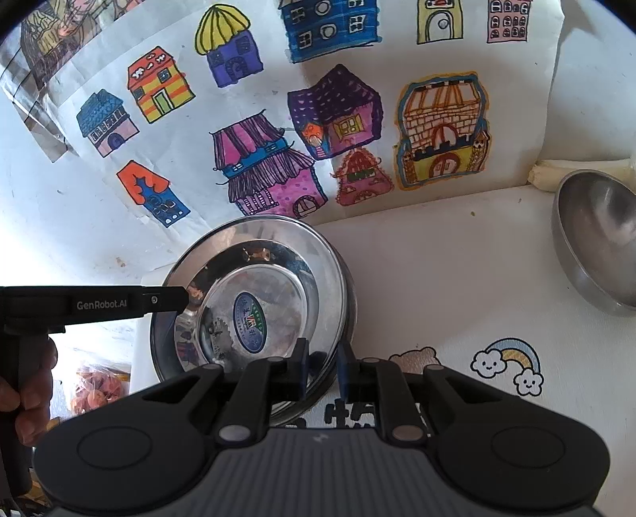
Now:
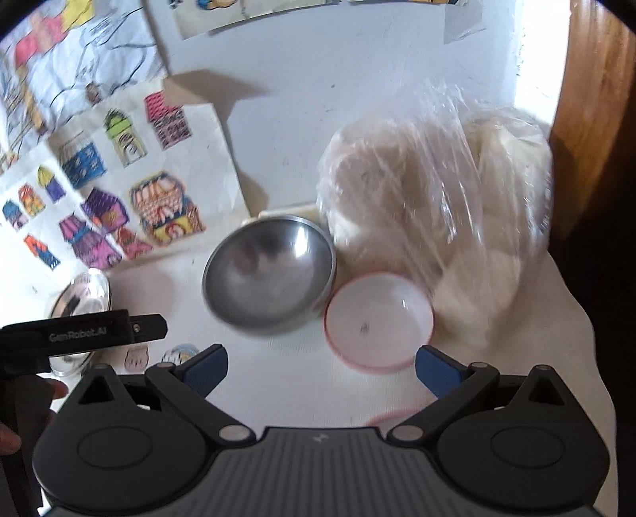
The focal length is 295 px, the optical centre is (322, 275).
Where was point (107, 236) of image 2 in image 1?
[321, 161]
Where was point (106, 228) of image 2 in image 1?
[328, 146]
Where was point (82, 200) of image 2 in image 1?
[301, 85]
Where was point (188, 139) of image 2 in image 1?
[521, 43]
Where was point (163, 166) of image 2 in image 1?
[476, 64]
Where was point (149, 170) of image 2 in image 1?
[453, 64]
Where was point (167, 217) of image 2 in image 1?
[445, 142]
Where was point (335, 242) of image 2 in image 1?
out of view
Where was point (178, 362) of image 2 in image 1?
[502, 364]
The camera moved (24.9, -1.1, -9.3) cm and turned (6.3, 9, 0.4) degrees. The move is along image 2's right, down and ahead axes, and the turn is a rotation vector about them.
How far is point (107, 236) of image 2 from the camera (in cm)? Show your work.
In image 1: (321, 161)
Lens distortion: too large to triangulate
Estimated depth ≈ 31.4 cm
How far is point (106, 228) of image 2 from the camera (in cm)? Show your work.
In image 1: (328, 146)
Lens distortion: too large to triangulate
Estimated depth ≈ 30.1 cm
